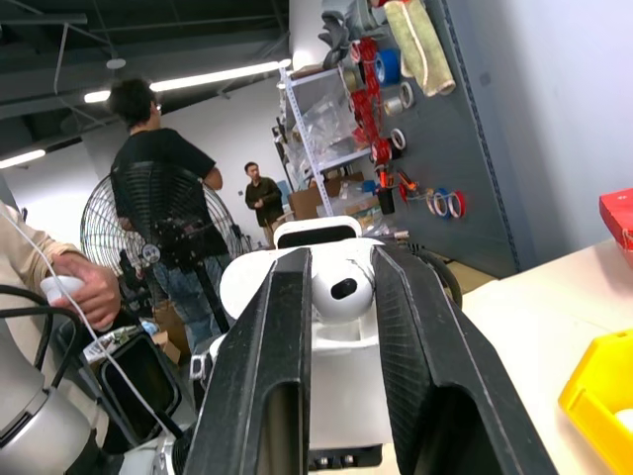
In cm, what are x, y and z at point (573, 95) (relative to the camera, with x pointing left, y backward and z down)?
(-60.7, -91.9, -32.2)

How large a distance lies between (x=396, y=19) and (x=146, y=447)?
1023 millimetres

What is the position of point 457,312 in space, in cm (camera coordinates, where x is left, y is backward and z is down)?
(-2.5, -6.9, 1.4)

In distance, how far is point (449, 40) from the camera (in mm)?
946

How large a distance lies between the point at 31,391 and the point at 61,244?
0.51 metres

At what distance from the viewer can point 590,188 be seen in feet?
3.21

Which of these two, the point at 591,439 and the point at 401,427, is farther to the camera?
the point at 591,439

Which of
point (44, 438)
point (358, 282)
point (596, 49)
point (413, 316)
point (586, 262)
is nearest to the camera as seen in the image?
point (413, 316)

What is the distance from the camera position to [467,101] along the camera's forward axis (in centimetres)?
96.4

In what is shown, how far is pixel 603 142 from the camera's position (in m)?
0.90

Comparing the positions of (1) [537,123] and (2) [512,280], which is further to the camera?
(1) [537,123]

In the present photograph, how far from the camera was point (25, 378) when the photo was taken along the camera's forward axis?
24.5cm

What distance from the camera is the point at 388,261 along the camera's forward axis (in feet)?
0.28

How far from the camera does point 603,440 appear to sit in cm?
26.7

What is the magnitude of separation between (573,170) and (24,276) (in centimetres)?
121.1

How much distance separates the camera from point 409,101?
1.25 metres

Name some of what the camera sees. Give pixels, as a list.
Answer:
- case (326, 346)

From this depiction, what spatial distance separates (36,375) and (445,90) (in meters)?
1.02
